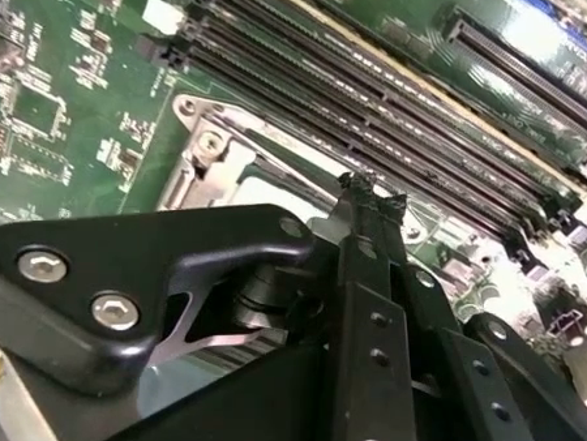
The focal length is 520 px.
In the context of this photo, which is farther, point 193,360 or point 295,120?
point 193,360

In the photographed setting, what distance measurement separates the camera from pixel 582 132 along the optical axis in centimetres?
15.9

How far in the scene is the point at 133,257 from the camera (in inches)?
3.32

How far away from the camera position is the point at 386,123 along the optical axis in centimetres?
17.1

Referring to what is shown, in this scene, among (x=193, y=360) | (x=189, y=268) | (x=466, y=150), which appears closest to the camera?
(x=189, y=268)

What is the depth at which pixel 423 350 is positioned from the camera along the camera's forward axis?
98 mm

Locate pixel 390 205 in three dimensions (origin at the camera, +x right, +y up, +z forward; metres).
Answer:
(0.029, 0.004, 0.151)

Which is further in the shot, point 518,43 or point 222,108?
point 222,108

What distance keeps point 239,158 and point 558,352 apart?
0.165m

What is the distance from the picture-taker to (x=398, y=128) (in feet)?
0.566

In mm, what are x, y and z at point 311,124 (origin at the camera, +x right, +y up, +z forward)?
(6, 32, 174)

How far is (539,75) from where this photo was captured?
15.1cm

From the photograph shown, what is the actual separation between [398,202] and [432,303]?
0.049 m

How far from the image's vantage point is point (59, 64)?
0.176 meters

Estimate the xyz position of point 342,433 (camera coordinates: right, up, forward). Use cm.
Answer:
(0.6, -2.7, 6.3)

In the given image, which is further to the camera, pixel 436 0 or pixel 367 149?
pixel 367 149

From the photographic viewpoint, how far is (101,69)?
17.6 cm

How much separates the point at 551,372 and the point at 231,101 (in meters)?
0.127

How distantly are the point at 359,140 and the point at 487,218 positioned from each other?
0.056 metres

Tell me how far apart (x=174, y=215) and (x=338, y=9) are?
0.091 metres

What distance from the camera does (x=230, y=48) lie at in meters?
0.163

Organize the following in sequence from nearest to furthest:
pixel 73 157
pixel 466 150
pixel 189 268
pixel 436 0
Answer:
pixel 189 268 → pixel 436 0 → pixel 466 150 → pixel 73 157

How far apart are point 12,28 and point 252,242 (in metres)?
0.124
